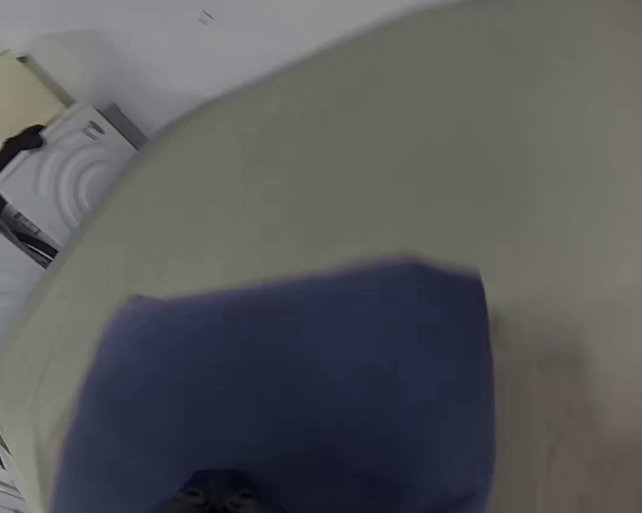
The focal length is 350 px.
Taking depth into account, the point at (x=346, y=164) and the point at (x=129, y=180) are 78 cm apart.
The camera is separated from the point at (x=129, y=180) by 85 cm.
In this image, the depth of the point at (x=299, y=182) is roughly 32 cm.
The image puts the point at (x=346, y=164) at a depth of 30 cm.
